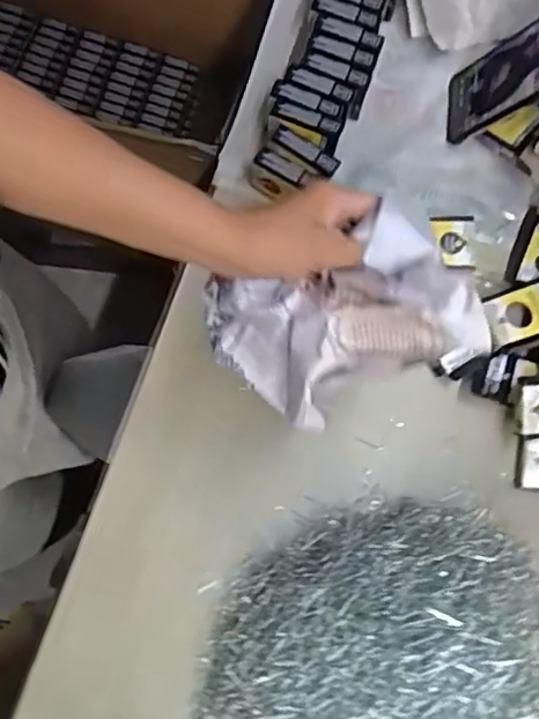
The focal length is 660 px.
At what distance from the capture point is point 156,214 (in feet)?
1.44

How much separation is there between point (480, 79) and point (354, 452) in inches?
15.70

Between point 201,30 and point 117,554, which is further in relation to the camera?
point 201,30

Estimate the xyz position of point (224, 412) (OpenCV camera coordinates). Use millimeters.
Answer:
(-44, 52, 638)

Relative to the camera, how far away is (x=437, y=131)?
0.72 metres

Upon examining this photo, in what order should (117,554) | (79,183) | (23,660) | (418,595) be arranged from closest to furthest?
(79,183)
(418,595)
(117,554)
(23,660)

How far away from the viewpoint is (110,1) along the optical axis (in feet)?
3.44

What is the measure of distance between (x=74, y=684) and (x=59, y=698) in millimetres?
16

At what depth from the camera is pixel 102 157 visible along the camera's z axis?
43.1cm

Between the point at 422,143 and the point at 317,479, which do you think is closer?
the point at 317,479

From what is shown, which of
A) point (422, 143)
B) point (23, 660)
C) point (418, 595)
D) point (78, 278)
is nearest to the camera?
point (418, 595)

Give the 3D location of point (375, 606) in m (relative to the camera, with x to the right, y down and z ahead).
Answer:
(0.080, 0.187, 0.491)

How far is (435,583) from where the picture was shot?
1.620ft

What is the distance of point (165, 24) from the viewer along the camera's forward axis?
3.472 feet

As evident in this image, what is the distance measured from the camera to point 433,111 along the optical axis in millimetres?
710

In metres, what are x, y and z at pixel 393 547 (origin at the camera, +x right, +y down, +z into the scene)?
(0.102, 0.154, 0.534)

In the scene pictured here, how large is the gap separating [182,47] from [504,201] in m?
0.65

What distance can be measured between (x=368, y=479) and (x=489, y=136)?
0.37 m

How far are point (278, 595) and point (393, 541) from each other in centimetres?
10.5

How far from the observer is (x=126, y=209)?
439 millimetres

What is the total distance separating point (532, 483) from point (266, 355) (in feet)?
0.96

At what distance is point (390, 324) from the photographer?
454 millimetres

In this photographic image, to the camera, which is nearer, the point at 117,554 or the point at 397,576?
the point at 397,576
